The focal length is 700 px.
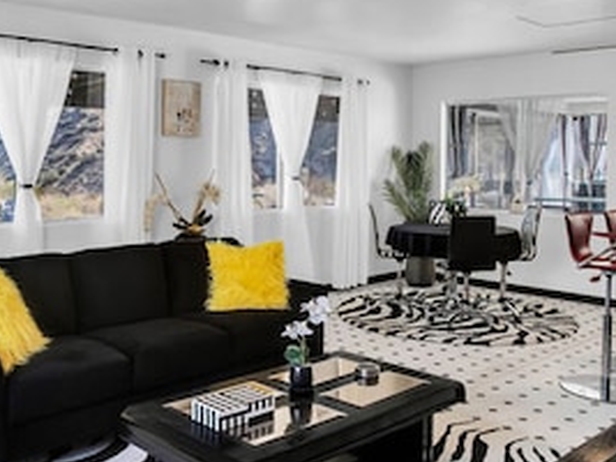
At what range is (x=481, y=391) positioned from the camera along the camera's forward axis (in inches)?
178

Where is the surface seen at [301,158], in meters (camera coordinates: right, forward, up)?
(-0.09, 7.04, 0.75)

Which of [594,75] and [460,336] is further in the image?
[594,75]

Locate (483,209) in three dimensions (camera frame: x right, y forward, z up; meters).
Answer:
(1.94, 8.14, 0.28)

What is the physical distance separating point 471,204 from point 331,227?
5.80 ft

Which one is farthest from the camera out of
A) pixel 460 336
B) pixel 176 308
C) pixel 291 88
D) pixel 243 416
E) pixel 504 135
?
pixel 504 135

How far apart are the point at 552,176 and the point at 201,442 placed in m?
6.52

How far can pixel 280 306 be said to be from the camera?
445 centimetres

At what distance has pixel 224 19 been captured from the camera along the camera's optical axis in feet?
18.0

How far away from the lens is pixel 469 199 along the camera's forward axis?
26.9 ft

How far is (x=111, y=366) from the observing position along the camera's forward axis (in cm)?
342

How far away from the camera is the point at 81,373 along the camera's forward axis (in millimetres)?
3290

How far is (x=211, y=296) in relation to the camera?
4418mm

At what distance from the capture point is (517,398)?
4412mm

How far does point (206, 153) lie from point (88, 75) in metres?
1.28

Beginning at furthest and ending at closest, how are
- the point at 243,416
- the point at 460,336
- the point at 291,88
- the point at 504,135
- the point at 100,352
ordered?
the point at 504,135 → the point at 291,88 → the point at 460,336 → the point at 100,352 → the point at 243,416

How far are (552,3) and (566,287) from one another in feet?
11.3

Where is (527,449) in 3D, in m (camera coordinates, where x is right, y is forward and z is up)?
(1.05, 3.66, -1.04)

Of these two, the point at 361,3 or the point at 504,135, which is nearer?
the point at 361,3

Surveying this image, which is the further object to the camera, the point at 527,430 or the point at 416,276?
the point at 416,276

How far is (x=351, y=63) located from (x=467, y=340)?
131 inches

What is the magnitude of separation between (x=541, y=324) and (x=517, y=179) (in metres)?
2.42

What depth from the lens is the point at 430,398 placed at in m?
3.16
